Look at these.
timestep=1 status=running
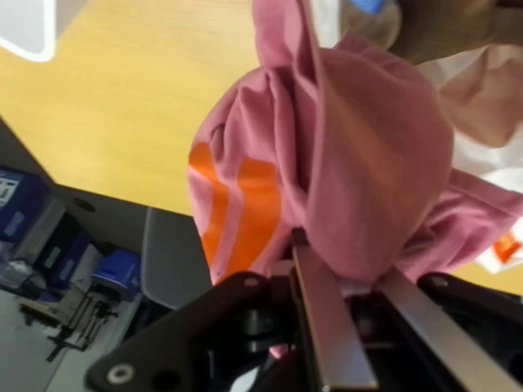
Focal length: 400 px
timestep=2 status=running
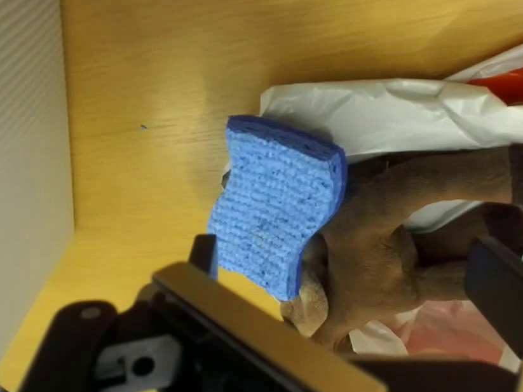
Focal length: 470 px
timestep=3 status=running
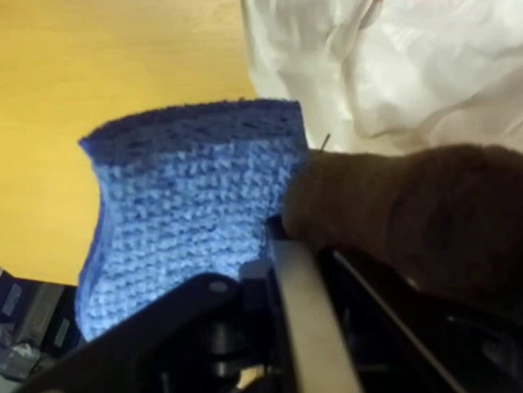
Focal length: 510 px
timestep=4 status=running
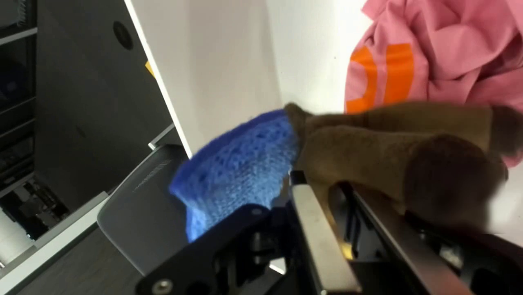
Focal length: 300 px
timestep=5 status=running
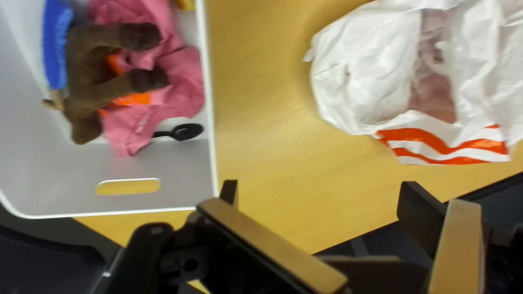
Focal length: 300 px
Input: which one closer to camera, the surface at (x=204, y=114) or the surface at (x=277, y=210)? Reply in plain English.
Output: Looking at the surface at (x=204, y=114) and the surface at (x=277, y=210), what sits nearer the lens is the surface at (x=204, y=114).
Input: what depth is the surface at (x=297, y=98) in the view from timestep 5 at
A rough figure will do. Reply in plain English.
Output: Along the camera's viewing axis, the surface at (x=297, y=98) in the view from timestep 5 is 53 cm out.
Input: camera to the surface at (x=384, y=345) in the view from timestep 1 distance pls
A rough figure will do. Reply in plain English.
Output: The distance from the camera to the surface at (x=384, y=345) in the view from timestep 1 is 10 cm.
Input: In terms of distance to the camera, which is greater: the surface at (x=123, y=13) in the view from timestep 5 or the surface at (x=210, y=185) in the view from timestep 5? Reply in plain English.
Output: Of the surface at (x=123, y=13) in the view from timestep 5 and the surface at (x=210, y=185) in the view from timestep 5, the one sitting further away is the surface at (x=210, y=185) in the view from timestep 5.
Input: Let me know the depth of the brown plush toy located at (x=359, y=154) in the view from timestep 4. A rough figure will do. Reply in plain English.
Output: Along the camera's viewing axis, the brown plush toy located at (x=359, y=154) in the view from timestep 4 is 13 cm out.
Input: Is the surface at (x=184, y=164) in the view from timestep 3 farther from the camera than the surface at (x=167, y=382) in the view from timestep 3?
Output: Yes
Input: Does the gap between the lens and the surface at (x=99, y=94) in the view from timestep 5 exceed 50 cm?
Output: No
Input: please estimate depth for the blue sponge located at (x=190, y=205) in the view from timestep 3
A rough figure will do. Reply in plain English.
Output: The blue sponge located at (x=190, y=205) in the view from timestep 3 appears at a camera distance of 15 cm.
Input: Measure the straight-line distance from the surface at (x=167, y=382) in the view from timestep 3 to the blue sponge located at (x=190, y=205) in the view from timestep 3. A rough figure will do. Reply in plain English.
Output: The Euclidean distance from the surface at (x=167, y=382) in the view from timestep 3 to the blue sponge located at (x=190, y=205) in the view from timestep 3 measures 7 cm.
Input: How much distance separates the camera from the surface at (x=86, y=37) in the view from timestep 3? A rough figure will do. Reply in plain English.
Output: The range from the camera to the surface at (x=86, y=37) in the view from timestep 3 is 33 cm.
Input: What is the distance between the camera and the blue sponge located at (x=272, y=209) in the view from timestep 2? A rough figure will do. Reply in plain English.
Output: The estimated depth of the blue sponge located at (x=272, y=209) in the view from timestep 2 from the camera is 26 cm.
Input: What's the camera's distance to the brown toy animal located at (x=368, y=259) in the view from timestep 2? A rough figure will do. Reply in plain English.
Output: Seen from the camera, the brown toy animal located at (x=368, y=259) in the view from timestep 2 lies at a depth of 28 cm.
